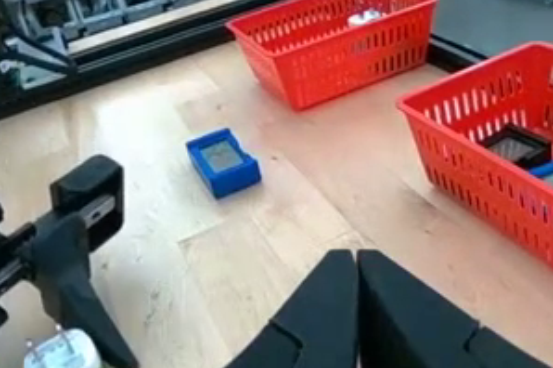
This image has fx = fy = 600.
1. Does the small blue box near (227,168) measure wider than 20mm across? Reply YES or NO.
YES.
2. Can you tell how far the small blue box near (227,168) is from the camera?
40.2cm.
